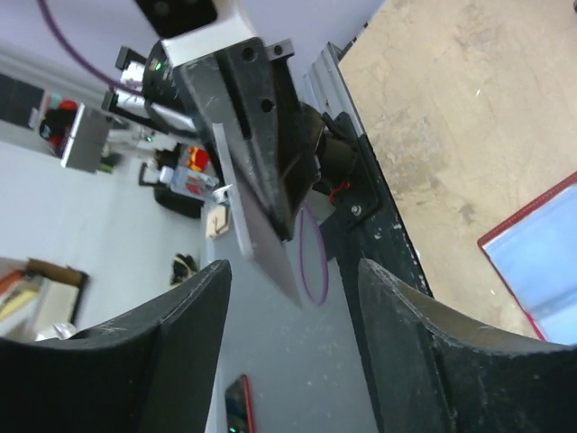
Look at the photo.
viewer distance to the spot at (141,234) (mm): 2693
the spot at (366,67) depth from viewpoint (mm): 557
distance from camera to the spot at (0,257) (mm): 2059
farther of the spot at (444,23) and the spot at (511,32): spot at (444,23)
viewer distance to the spot at (507,48) (mm): 359
